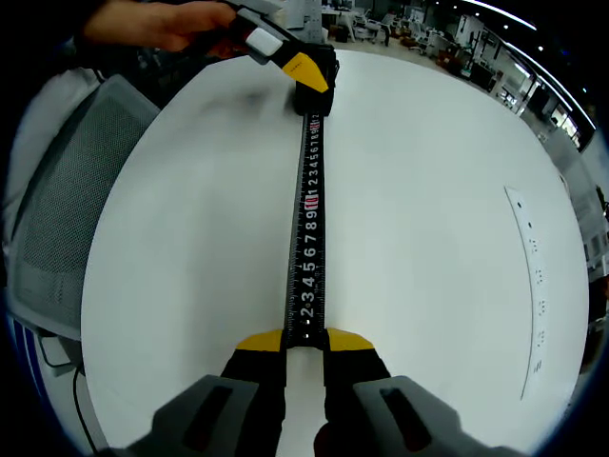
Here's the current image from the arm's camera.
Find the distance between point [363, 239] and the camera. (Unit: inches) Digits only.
6.0

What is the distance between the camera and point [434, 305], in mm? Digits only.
130

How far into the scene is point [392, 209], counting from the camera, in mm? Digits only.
162

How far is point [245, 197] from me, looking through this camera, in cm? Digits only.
16.9

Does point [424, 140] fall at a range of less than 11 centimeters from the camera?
No

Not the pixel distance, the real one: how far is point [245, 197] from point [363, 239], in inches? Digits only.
4.2

